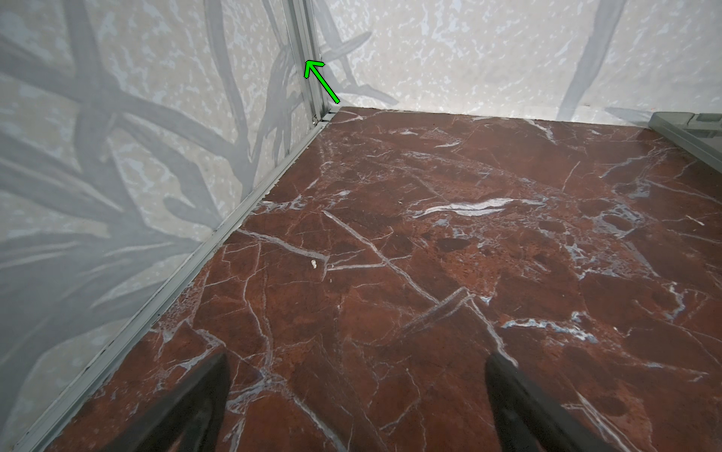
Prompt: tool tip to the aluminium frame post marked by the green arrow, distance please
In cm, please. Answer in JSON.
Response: {"value_cm": 44.6}

